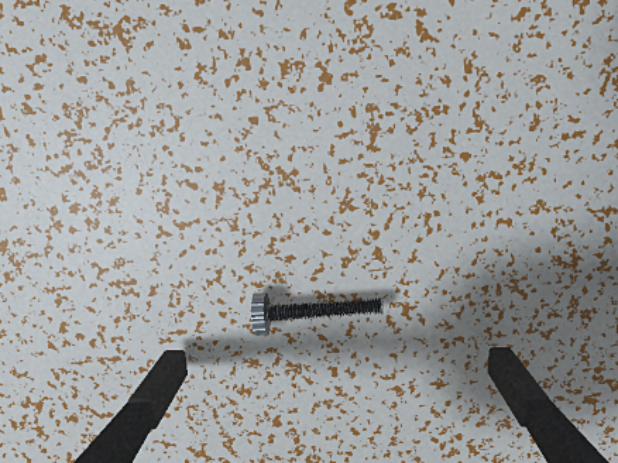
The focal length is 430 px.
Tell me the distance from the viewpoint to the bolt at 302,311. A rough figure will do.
14 centimetres

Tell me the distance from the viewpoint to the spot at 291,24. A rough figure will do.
13 centimetres

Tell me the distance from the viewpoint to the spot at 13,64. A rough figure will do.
14 centimetres

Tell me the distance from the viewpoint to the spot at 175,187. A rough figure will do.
15 centimetres

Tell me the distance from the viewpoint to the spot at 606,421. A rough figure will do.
16 centimetres

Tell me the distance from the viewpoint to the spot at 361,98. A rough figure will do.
14 centimetres

